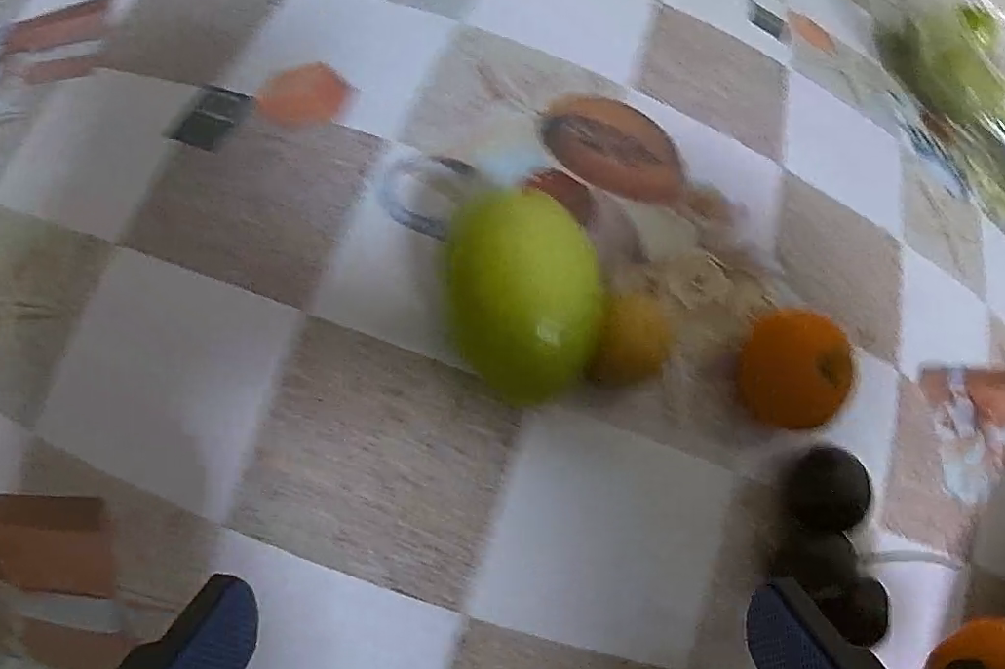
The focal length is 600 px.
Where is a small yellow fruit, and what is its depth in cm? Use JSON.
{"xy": [637, 331], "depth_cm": 15.1}
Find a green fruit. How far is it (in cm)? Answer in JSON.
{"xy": [523, 278], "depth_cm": 13.3}
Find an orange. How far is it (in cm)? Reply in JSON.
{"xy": [793, 366], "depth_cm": 15.0}
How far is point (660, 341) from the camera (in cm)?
15.4
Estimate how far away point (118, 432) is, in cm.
13.9
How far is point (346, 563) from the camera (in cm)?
14.4
